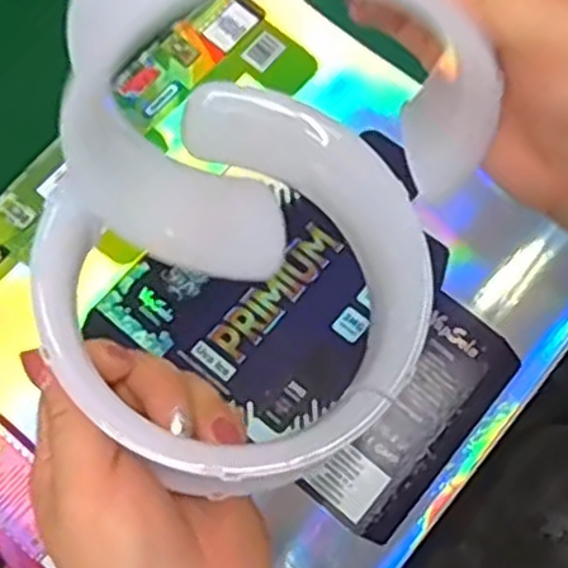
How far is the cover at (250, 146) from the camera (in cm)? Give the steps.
Edges: (229, 85), (229, 498)
Physical size ≈ 15.0 cm
Size in the image = 498 − 85 = 413 px
Focal length ≈ 850 px
Depth = focal length × physical size / size in the image = 850 × 15.0 / 413 = 30.9 cm
